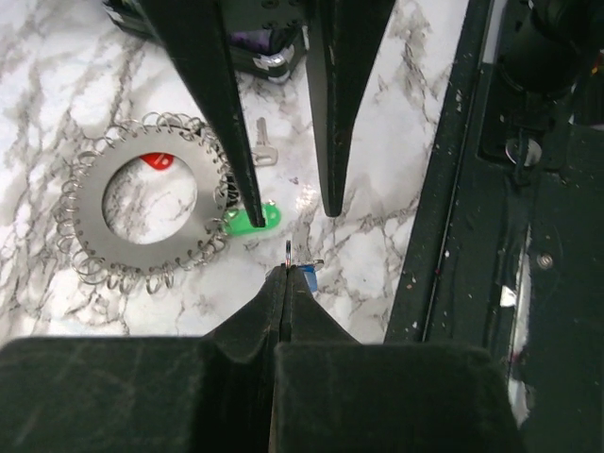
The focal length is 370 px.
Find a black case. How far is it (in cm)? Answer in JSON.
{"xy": [276, 66], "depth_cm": 33.2}
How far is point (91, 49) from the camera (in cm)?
39.6
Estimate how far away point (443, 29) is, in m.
0.381
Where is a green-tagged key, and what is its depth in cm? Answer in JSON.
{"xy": [238, 226], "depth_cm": 31.1}
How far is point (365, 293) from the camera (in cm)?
29.0
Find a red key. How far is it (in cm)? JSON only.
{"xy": [160, 160], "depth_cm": 33.9}
